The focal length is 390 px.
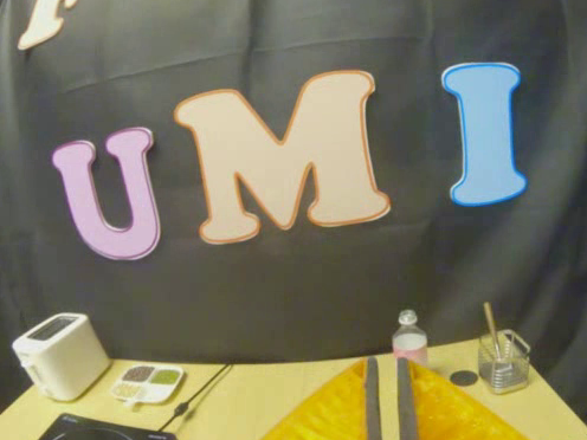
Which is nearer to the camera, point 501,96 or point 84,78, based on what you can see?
point 501,96

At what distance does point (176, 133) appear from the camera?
71.2 cm

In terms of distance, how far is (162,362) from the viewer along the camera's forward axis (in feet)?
2.771

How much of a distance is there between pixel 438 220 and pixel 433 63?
35.0cm

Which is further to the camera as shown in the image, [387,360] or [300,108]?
[387,360]

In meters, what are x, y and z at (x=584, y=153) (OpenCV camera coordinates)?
(0.584, -0.155, 0.598)

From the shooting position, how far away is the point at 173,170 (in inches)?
28.72

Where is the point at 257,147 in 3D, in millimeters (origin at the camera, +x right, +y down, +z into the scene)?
(-71, -152, 699)

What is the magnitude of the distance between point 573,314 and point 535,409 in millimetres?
387

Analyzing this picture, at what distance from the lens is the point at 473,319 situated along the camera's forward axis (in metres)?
0.730

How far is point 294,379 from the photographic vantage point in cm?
74.7

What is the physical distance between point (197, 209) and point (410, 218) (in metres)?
0.418

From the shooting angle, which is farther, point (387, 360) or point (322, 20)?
point (387, 360)

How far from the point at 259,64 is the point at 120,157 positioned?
1.165ft

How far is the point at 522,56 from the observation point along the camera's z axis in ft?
1.961

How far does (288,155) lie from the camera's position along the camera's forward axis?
2.283ft

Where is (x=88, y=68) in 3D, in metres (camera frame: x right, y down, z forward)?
(-0.485, -0.367, 0.702)

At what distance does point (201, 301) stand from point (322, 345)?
28.2 centimetres

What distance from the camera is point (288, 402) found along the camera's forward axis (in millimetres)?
663

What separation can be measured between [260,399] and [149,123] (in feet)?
2.146

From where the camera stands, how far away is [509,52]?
60.0 centimetres
